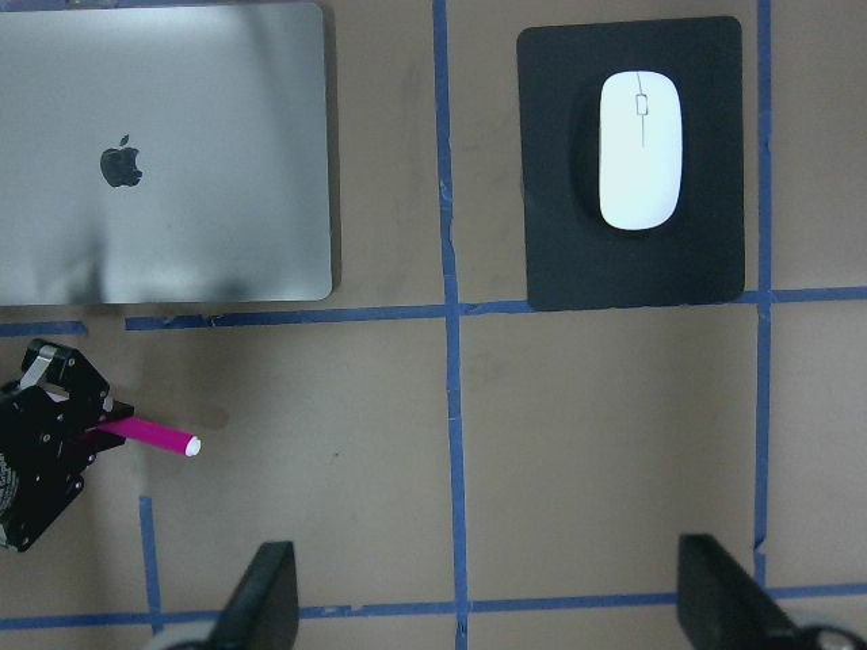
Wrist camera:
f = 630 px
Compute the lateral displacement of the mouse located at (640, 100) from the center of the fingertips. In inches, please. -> 5.1 in to the right
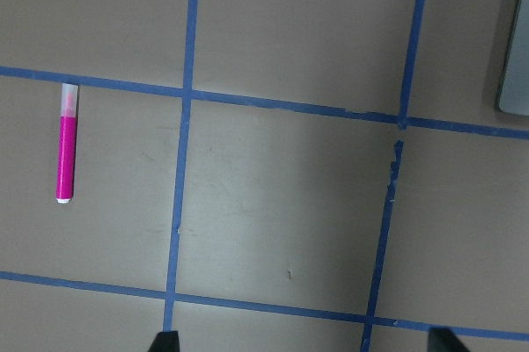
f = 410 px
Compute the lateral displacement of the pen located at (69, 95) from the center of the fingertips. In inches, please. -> 9.3 in to the left
